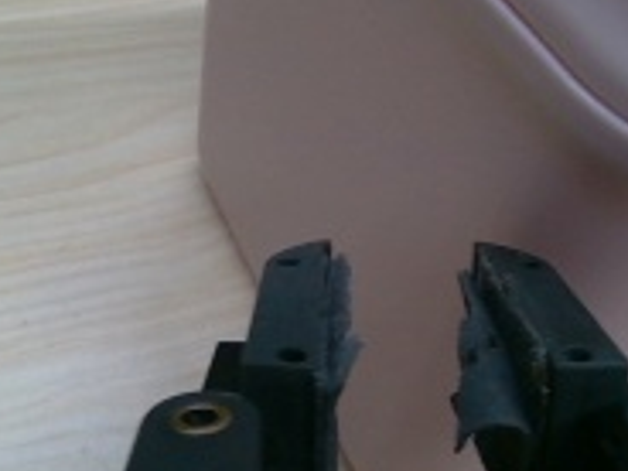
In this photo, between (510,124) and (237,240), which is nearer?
(510,124)

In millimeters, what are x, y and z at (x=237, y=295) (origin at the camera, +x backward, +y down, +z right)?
(-215, 17, -22)

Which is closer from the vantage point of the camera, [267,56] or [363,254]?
[363,254]

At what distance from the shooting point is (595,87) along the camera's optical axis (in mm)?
90

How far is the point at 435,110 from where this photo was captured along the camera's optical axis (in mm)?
106

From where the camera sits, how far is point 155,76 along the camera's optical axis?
272 mm

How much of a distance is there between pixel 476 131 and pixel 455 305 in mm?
32

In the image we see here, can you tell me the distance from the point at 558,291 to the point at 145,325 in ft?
0.457

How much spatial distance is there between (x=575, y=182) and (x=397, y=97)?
41 millimetres

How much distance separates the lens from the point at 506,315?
8.8cm

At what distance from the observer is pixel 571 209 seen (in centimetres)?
8.9

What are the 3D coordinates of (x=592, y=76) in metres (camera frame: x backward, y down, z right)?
(-0.091, -0.019, 0.034)

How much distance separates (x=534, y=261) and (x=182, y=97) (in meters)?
0.195

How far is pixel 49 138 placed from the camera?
9.54 inches

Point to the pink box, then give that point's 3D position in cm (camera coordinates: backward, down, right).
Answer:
[571,117], at (-8.5, -1.4, 3.0)

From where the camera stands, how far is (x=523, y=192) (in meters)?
0.093

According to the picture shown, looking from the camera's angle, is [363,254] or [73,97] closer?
[363,254]

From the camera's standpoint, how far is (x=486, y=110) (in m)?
0.095
